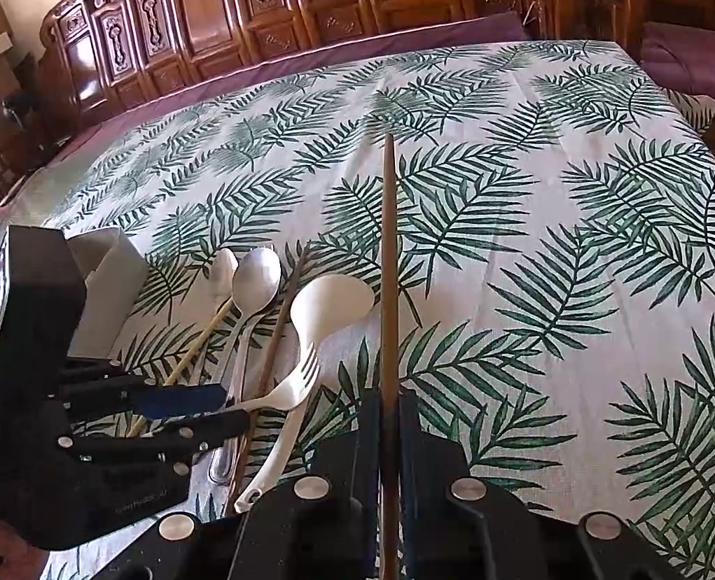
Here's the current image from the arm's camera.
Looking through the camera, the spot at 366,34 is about 1138 millimeters away.
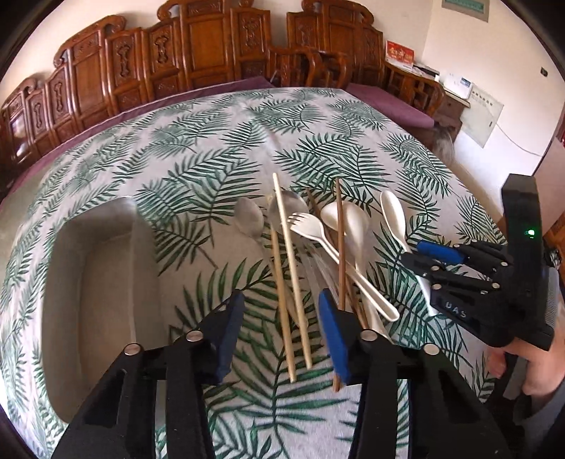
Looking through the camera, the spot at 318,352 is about 155 millimeters away.
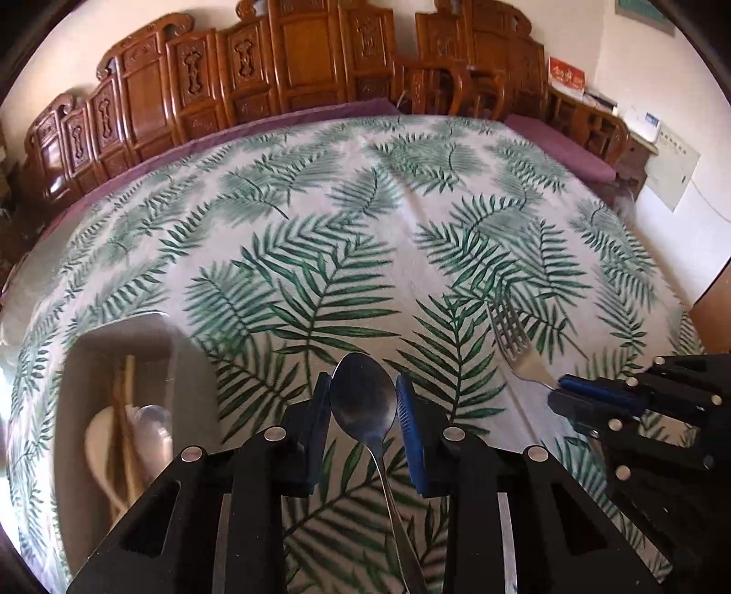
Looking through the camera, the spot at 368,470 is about 135 millimeters away.
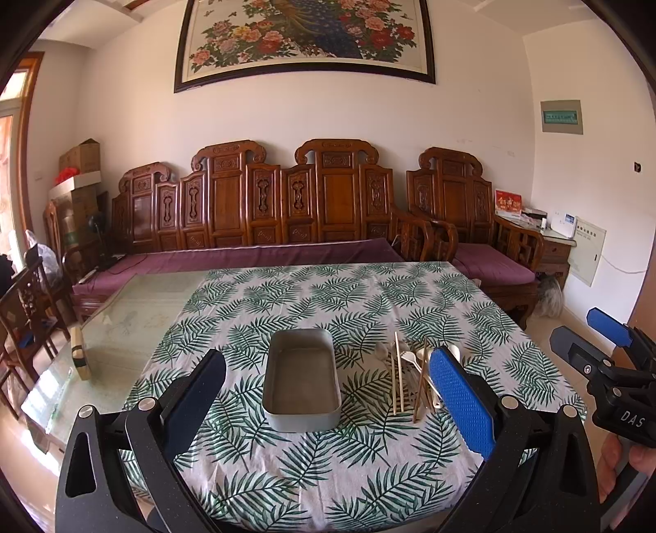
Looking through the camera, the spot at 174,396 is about 71 millimeters away.
